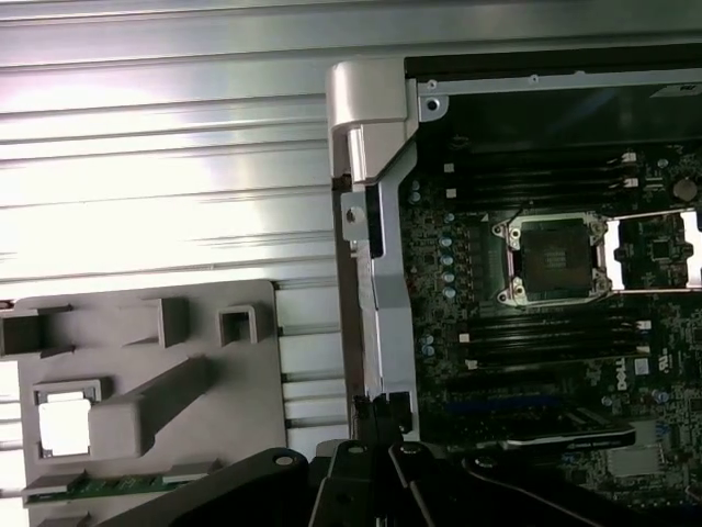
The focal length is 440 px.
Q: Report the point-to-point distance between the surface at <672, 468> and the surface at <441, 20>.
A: approx. 42.8cm
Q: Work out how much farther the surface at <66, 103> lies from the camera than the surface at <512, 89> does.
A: approx. 16.0cm
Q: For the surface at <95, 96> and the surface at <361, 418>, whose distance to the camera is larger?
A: the surface at <95, 96>
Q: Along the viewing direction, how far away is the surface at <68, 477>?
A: approx. 35.1cm
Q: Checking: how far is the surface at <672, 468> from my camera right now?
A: approx. 36.1cm
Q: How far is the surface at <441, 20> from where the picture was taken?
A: approx. 37.2cm
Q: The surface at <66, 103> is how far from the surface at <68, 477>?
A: approx. 31.2cm
